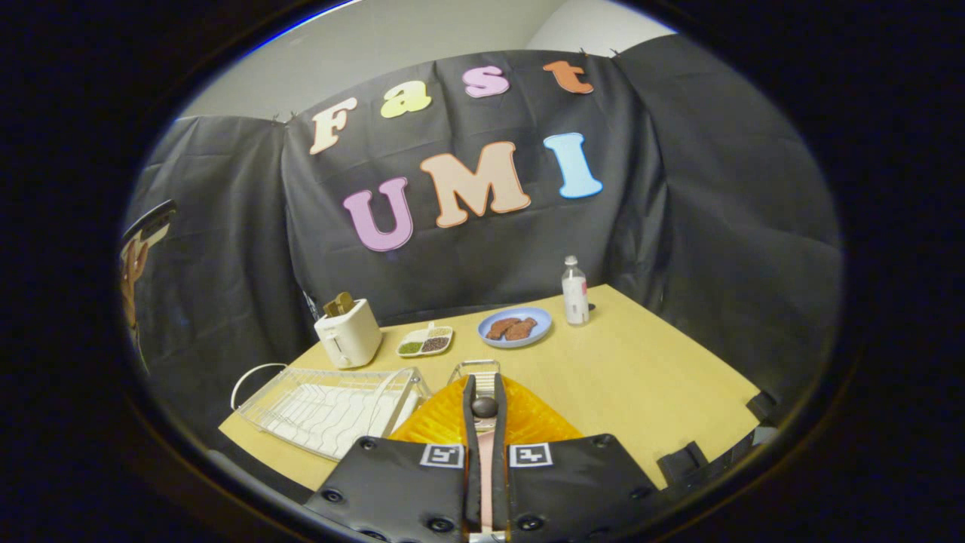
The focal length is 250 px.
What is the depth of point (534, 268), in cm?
89.0
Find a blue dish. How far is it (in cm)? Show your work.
Pixel: (524, 311)
Opposite edges: (478, 333), (551, 322)
Size in pixels = √((551 - 478)² + (333 - 322)²) = 74 px
Actual size ≈ 19.7 cm
Depth = focal length · actual size / size in pixels = 250 · 19.7 / 74 = 66.6 cm
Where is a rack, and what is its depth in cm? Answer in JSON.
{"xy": [320, 408], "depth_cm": 38.2}
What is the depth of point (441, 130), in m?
0.791
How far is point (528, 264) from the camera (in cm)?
89.1
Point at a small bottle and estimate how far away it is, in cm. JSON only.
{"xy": [574, 280], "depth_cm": 55.9}
